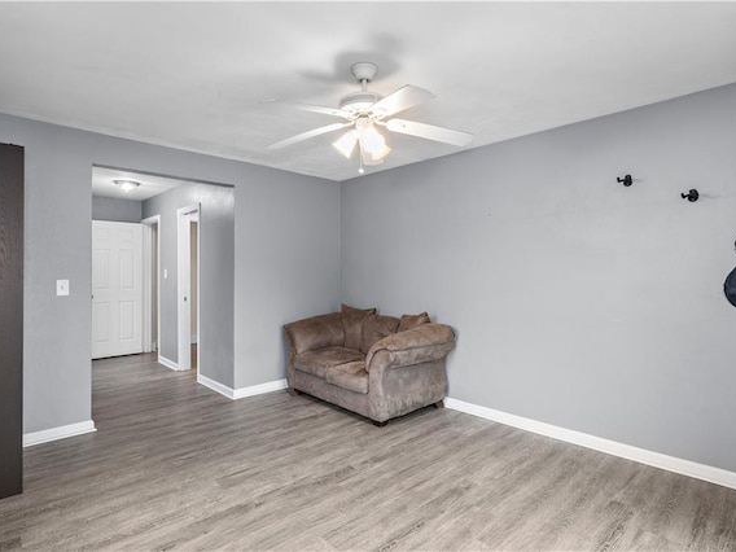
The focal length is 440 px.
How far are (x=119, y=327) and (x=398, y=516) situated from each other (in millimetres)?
5772

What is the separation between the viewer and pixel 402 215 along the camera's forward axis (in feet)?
15.3

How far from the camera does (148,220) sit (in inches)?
260

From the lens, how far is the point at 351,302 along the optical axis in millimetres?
5293

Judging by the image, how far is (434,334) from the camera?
12.8 ft

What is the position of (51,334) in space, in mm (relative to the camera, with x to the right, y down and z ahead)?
(-2471, 459, 3402)

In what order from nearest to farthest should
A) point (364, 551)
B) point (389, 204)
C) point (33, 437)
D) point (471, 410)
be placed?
point (364, 551) → point (33, 437) → point (471, 410) → point (389, 204)

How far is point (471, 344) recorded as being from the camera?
4054 mm

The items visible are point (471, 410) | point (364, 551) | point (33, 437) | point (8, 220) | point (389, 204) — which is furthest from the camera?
point (389, 204)

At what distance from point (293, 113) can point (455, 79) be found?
1173 mm

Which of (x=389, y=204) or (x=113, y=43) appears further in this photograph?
(x=389, y=204)

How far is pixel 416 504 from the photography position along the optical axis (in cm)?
249

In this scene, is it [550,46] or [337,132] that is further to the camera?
[337,132]

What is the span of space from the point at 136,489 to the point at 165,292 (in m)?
3.91

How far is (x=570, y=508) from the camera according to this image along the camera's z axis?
245 centimetres

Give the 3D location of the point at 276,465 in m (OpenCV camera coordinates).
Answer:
(-0.62, 1.29, 2.97)

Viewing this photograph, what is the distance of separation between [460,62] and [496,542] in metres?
2.49

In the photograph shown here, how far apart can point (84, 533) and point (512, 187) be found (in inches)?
146

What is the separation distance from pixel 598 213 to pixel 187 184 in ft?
15.3

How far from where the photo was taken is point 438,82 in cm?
262

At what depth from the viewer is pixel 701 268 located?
2.76 metres

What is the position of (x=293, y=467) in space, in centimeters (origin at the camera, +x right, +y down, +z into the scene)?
(-50, 129, 295)

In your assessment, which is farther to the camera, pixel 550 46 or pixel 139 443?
pixel 139 443
